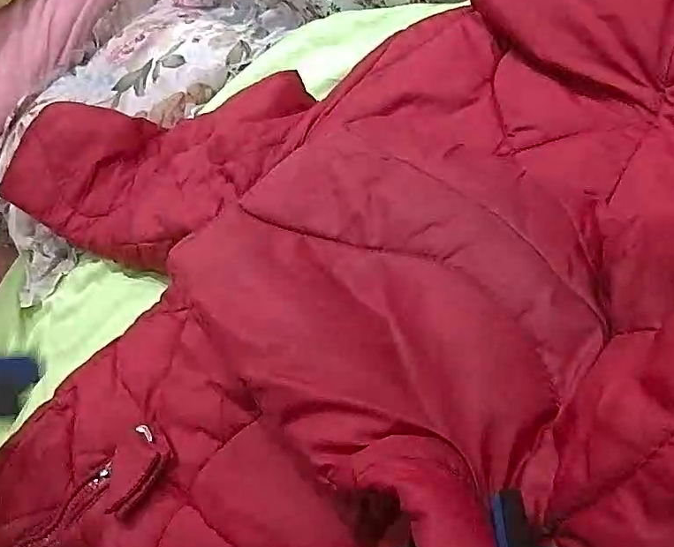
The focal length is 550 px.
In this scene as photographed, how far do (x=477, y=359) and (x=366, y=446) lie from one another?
0.034 m

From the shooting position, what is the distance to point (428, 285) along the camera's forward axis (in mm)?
146

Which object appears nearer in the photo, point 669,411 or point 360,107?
point 669,411

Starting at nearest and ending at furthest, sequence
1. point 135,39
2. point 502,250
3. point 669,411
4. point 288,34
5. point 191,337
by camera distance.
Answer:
point 669,411, point 502,250, point 191,337, point 288,34, point 135,39

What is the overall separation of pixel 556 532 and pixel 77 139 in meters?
0.571

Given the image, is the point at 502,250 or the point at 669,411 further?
the point at 502,250

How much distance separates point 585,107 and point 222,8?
543 millimetres

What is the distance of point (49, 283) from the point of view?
1.756ft

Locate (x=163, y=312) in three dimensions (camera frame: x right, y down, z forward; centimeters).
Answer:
(-9.9, 1.9, 29.9)

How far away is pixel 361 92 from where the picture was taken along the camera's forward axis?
0.299 metres

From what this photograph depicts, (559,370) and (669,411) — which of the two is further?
(559,370)

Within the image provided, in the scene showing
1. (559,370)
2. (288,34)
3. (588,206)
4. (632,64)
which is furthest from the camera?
(288,34)

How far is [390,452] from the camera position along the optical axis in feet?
0.387

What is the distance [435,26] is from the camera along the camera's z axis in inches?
11.86

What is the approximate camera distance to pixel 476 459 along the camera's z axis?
0.115 metres

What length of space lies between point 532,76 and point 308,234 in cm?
15.0

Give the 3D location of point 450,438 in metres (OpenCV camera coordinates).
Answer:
(0.026, 0.038, 0.119)

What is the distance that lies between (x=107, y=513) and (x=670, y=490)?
0.214 m

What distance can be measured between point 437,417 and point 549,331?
0.038 m

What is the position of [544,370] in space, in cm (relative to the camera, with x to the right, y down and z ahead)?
(5.2, 2.4, 12.8)

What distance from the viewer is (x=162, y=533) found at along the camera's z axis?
0.608ft

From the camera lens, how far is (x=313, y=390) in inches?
5.30

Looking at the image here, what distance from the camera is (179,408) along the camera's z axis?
229 mm
